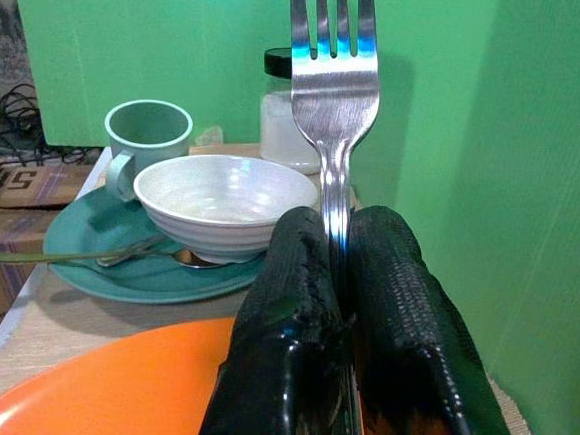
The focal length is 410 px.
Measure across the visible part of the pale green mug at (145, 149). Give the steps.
Actual size ~ 6.6 cm
Endpoints: (111, 150), (188, 149)
Apparent size = sqrt((188 - 111)**2 + (150 - 149)**2) = 77 px
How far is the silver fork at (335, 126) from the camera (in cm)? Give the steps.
Actual size ~ 1.9 cm
Endpoints: (299, 127), (370, 126)
Apparent size = sqrt((370 - 299)**2 + (127 - 126)**2) = 71 px
Distance from the camera = focal length * actual size / apparent size = 410 * 1.9 / 71 = 11.0 cm
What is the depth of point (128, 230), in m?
0.36
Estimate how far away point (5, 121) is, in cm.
95.4
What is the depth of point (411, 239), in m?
0.08
